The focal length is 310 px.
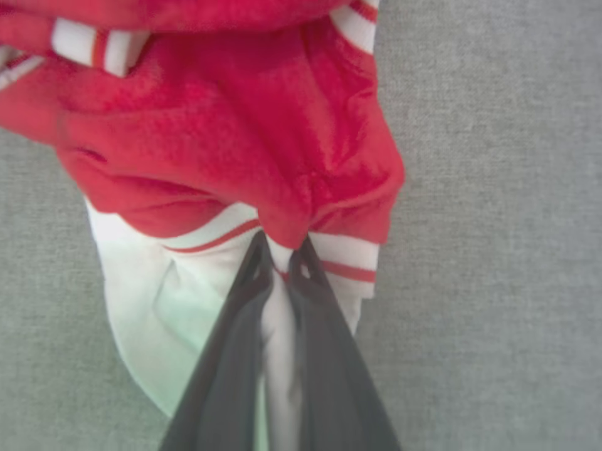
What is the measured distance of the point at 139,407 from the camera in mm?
105

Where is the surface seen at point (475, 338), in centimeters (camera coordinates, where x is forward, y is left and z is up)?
(9.8, -5.5, -3.6)

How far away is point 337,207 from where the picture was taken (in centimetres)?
9.0

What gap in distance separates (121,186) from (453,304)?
107mm

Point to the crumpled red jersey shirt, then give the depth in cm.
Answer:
(222, 144), 8.4 cm

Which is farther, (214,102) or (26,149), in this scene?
(26,149)

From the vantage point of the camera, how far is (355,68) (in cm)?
9.2

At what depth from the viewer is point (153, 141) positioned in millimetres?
81

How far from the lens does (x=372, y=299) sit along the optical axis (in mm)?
100

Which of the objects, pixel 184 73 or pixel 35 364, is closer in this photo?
pixel 184 73

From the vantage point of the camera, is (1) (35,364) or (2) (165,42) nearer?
(2) (165,42)

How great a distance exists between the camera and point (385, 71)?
104 millimetres

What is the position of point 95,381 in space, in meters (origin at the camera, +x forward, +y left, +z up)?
(0.106, 0.073, -0.055)

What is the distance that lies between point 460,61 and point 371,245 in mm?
72

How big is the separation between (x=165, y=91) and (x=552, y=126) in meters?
0.12

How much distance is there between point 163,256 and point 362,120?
0.08 metres

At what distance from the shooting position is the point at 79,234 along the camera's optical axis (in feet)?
0.36

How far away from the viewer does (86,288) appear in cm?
10.8
